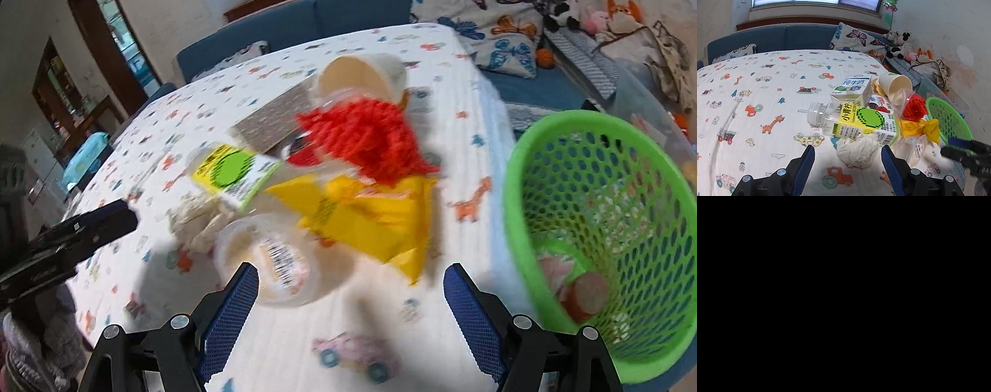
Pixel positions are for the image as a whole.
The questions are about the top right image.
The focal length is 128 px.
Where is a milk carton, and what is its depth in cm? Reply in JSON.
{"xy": [854, 89], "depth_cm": 23.3}
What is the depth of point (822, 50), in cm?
53.5
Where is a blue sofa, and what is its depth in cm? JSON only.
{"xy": [785, 38], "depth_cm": 96.9}
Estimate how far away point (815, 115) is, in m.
0.20
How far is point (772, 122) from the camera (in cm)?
21.1
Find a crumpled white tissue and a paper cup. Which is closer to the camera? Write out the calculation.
Crumpled white tissue: pixel (858, 152), depth ≈ 15.8 cm
Paper cup: pixel (895, 85), depth ≈ 26.6 cm
Depths: 15.8 < 26.6
Closer: crumpled white tissue
